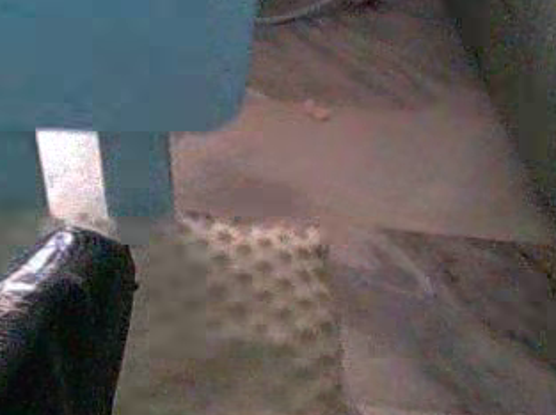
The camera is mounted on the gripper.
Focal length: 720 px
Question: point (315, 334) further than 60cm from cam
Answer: no

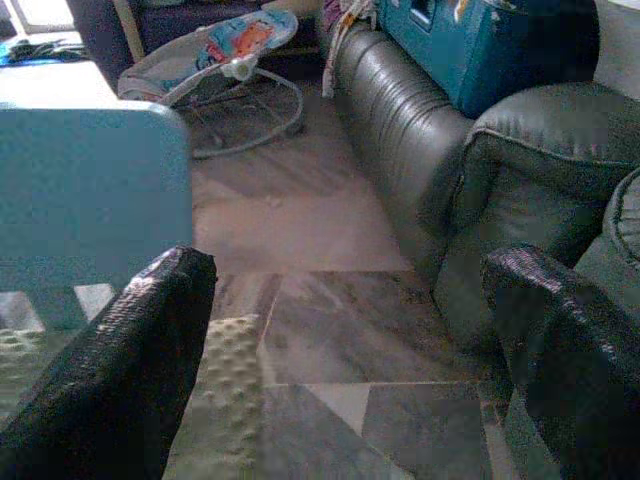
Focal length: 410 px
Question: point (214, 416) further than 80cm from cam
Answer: no

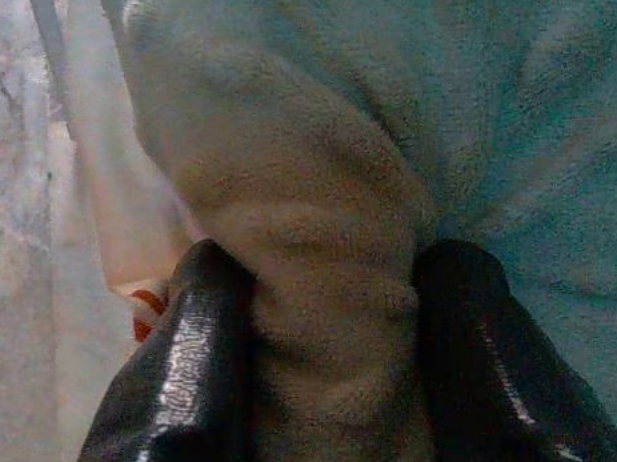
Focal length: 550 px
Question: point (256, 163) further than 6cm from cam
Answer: yes

